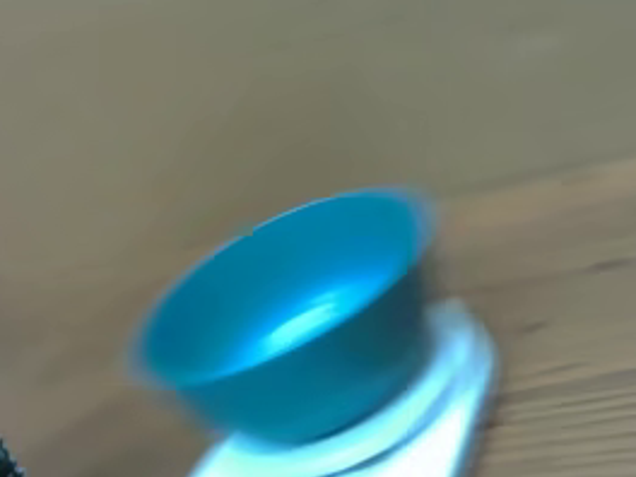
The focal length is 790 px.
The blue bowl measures 0.13 m across.
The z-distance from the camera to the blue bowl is 0.49 m.
